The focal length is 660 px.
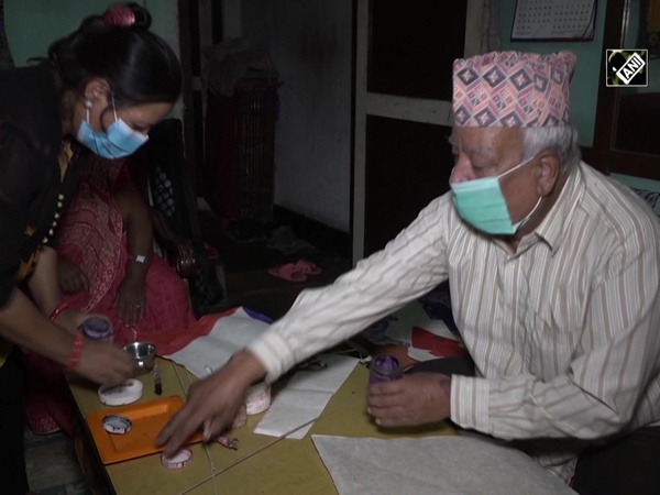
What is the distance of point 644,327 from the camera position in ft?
4.04

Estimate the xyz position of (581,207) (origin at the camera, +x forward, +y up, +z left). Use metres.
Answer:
(1.35, 0.08, -0.51)

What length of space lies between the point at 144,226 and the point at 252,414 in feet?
4.63

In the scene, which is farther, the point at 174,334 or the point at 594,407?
the point at 174,334

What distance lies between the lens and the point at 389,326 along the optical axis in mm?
2455

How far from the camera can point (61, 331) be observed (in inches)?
62.9

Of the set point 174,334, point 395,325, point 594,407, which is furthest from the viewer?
point 395,325

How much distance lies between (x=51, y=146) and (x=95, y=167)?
1169 millimetres

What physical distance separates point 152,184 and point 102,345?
1.59 m

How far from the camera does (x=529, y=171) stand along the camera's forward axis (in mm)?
1314

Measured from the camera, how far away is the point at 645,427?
149 centimetres

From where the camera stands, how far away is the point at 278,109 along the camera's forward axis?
5.49 metres

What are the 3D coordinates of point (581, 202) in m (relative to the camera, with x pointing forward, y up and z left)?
(1.35, 0.09, -0.51)

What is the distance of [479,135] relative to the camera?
1.32m

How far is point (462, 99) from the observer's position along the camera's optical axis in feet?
4.36

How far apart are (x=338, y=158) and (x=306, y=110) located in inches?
23.7

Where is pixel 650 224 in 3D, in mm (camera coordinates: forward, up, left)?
(1308, 44, -632)

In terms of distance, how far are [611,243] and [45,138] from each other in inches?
47.8

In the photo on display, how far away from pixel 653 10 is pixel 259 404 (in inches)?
71.8

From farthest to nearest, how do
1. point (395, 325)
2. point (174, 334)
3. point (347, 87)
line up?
point (347, 87)
point (395, 325)
point (174, 334)

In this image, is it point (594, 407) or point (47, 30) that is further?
point (47, 30)

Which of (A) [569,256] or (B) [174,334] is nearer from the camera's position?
(A) [569,256]

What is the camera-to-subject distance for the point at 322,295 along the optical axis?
152cm
